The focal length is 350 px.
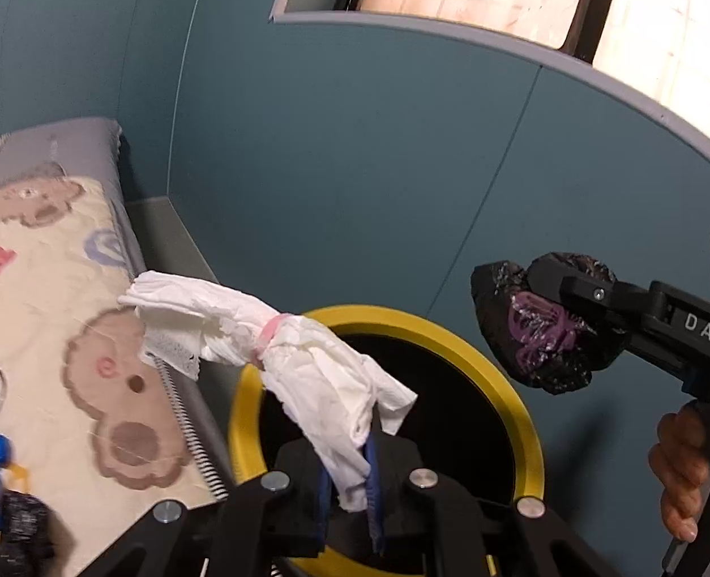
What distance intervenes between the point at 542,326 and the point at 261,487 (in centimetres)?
12.8

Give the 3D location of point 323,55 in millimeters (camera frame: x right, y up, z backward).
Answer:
(-56, 451, -557)

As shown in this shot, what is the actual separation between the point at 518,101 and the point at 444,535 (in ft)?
1.41

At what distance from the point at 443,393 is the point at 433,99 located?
381 millimetres

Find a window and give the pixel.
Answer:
[628, 11]

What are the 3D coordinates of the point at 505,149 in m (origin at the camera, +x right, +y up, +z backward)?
(0.180, 0.170, -0.366)

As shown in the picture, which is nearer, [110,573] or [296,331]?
[110,573]

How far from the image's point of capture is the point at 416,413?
1.228 feet

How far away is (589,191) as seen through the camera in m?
0.30

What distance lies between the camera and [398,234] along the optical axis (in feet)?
1.71

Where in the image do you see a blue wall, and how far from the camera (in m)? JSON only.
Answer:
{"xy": [345, 169], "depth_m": 0.579}

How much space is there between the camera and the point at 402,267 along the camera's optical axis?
1.722 ft

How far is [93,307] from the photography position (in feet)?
0.90

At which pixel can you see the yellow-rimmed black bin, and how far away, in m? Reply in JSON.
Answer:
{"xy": [509, 401], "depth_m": 0.309}

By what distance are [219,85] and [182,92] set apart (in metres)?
0.48

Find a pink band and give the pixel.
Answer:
[270,330]

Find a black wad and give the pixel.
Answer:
(16, 531)

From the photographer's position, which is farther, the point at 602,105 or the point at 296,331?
the point at 602,105

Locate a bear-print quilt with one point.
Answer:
(5, 294)

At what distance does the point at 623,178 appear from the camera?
0.883ft

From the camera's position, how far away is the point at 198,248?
125.9 centimetres

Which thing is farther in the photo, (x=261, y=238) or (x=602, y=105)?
(x=261, y=238)

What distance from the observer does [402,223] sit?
1.671 ft
